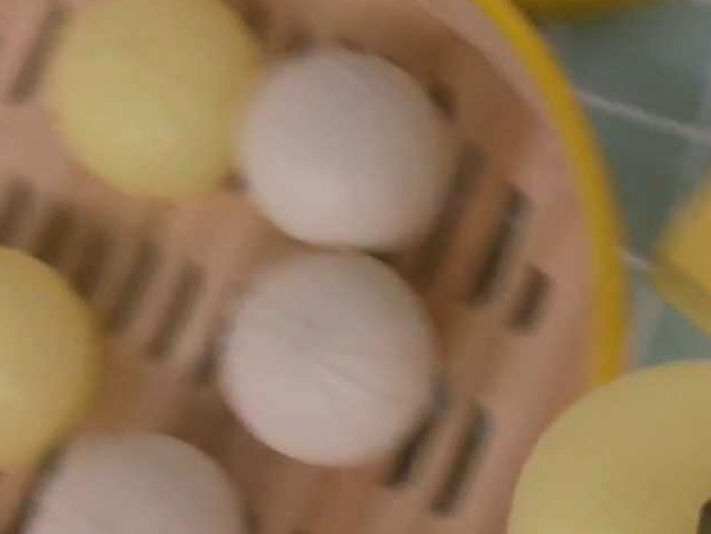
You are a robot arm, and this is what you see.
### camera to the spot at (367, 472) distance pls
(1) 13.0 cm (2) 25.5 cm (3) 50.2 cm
2

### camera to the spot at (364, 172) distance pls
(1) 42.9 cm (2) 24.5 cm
2

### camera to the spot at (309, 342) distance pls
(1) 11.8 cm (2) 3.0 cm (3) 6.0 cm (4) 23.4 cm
4

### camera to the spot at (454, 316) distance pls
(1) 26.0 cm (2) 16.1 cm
1

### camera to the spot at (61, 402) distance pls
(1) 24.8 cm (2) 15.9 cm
1

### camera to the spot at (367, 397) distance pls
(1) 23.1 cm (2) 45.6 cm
1

